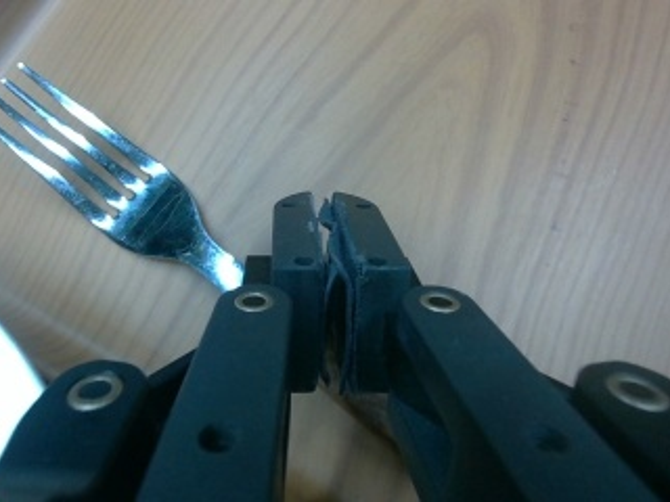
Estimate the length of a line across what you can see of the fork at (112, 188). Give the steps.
True size ≈ 2.5 cm
Endpoints: (88, 221), (141, 151)
Size in the image = √((141 − 88)² + (221 − 151)²) = 88 px
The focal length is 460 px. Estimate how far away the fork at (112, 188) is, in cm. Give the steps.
Distance from the camera = focal length × true size ÷ size in the image = 460 × 2.5 ÷ 88 = 13.1 cm
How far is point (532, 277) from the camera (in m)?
0.107
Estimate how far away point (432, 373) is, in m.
0.064
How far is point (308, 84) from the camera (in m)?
0.131
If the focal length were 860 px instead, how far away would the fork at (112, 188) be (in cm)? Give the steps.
Distance from the camera = focal length × true size ÷ size in the image = 860 × 2.5 ÷ 88 = 24.4 cm
